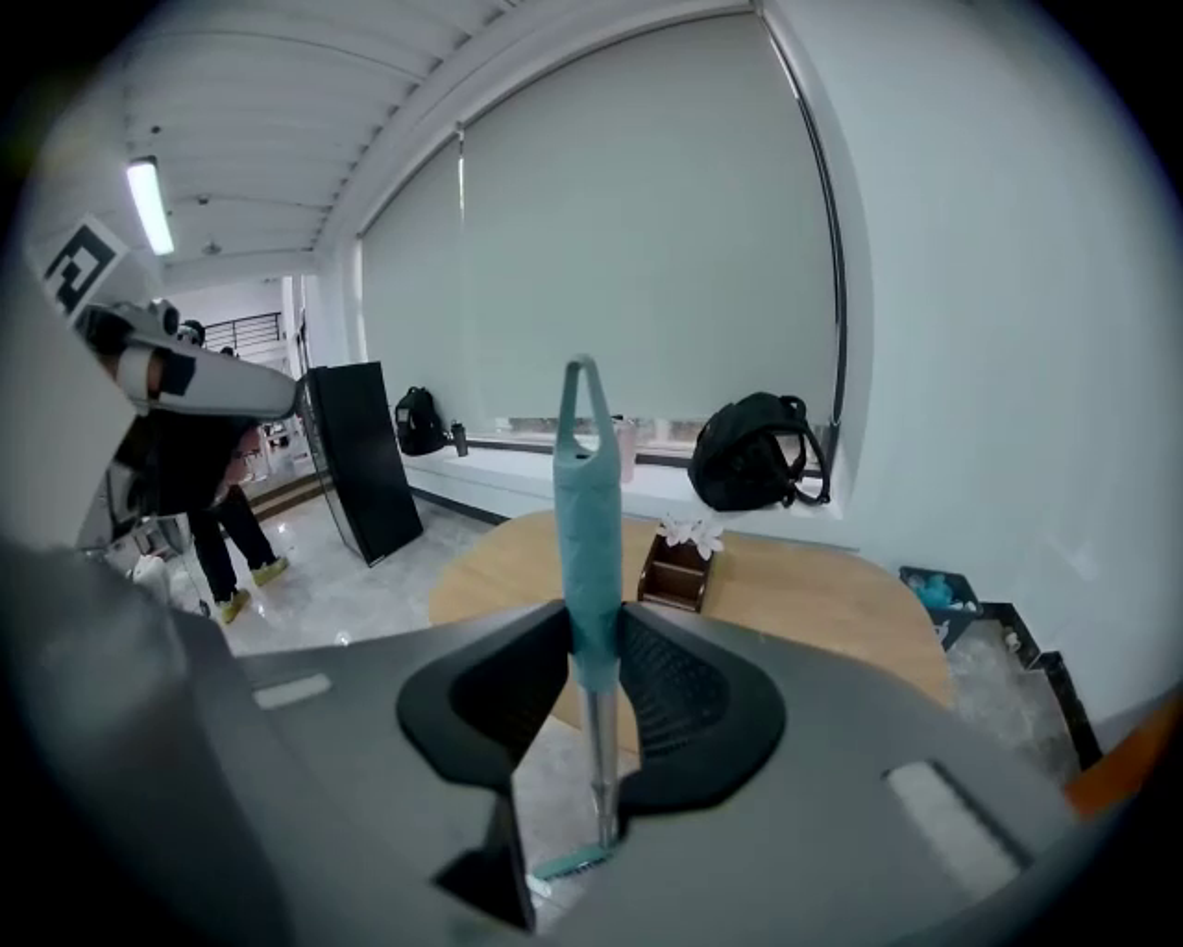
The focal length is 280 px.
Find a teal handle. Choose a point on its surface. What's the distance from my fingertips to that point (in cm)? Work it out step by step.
Where the fingertips would meet: at (578, 600), depth ≈ 10.7 cm
Teal handle: at (585, 478), depth ≈ 8.9 cm
Ahead = object depth - fingertip depth = 8.9 - 10.7 = -1.8 cm
Right of the fingertips ≈ 0.4 cm
Down from the fingertips ≈ -5.0 cm
Total distance = √(ahead² + right² + down²) = √((-1.8)² + 0.4² + (-5.0)²) = 5.3 cm
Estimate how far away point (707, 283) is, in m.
0.851
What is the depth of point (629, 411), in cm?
117.8
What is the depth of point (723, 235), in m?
0.757
